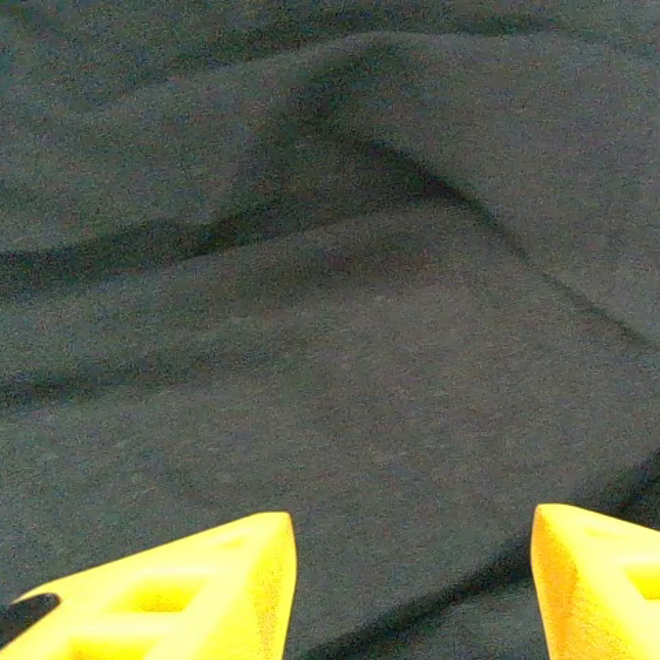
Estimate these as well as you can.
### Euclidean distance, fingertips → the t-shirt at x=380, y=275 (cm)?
The fingertips are 7.1 centimeters from the t-shirt at x=380, y=275.

